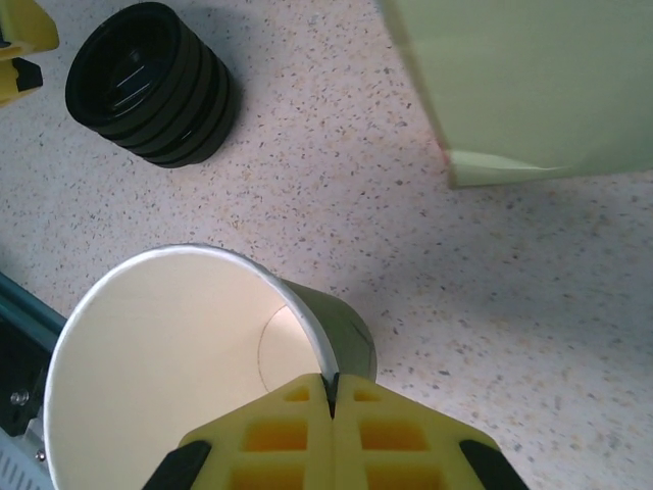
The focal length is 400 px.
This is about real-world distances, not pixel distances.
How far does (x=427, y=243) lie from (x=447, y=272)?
20 millimetres

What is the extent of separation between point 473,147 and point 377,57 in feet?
0.421

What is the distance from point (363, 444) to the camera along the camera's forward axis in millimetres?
71

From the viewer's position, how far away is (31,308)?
1.160 ft

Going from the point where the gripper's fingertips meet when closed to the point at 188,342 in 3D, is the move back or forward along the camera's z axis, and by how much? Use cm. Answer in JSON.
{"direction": "forward", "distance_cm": 6.0}

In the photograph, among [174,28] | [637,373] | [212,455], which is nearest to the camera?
[212,455]

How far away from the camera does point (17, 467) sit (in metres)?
0.328

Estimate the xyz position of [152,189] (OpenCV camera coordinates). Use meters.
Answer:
(-0.139, -0.047, 0.315)

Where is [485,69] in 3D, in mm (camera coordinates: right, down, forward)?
(44, -50, 111)

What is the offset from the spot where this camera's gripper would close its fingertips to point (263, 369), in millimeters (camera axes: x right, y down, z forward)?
(-33, 24, 101)

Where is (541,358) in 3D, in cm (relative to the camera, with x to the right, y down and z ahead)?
(10.7, 5.5, 19.8)

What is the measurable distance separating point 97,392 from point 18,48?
0.594 ft

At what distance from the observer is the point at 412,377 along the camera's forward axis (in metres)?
0.221

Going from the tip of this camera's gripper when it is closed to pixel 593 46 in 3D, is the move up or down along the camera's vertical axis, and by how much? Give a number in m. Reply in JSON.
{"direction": "up", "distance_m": 0.085}

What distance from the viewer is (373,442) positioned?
7.2 centimetres

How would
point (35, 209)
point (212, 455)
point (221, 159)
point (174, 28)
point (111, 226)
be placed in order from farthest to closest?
point (35, 209) → point (111, 226) → point (221, 159) → point (174, 28) → point (212, 455)

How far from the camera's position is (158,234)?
1.007 feet

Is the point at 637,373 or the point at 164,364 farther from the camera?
the point at 637,373

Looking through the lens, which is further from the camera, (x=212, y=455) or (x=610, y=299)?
(x=610, y=299)

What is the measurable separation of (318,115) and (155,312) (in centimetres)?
18.0

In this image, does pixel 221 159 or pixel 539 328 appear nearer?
pixel 539 328

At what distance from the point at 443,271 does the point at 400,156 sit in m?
0.073

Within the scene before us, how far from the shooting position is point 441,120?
14.2 centimetres

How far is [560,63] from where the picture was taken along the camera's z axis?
105mm

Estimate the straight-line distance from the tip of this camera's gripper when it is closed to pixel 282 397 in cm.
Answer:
1.8

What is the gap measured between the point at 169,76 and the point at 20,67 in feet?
0.391

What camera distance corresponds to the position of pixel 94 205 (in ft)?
1.115
